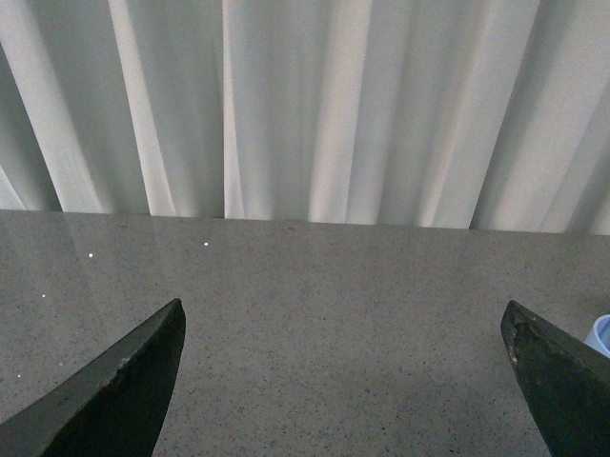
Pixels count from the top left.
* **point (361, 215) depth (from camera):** 68cm.
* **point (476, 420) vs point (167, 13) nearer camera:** Point (476, 420).
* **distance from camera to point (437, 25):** 52cm.
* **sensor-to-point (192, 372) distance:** 40cm.
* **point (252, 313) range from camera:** 48cm.
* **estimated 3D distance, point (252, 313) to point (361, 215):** 29cm.
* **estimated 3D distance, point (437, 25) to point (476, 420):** 49cm.
